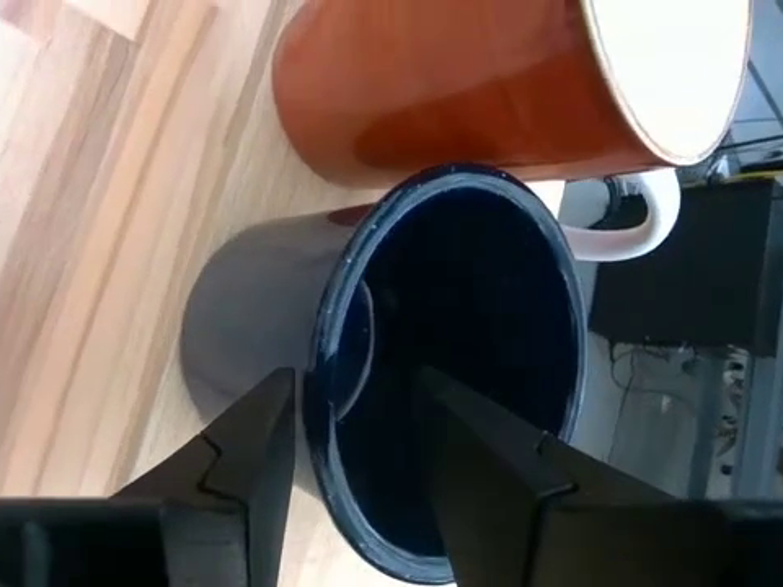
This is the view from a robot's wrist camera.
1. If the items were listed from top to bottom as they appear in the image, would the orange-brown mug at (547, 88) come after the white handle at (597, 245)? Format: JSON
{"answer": "no"}
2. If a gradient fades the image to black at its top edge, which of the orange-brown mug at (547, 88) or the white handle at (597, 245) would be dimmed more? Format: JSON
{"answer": "the orange-brown mug"}
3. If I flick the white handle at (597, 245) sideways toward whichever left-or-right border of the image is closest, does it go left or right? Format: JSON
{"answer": "right"}
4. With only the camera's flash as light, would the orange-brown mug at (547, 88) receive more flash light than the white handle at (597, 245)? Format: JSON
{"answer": "yes"}
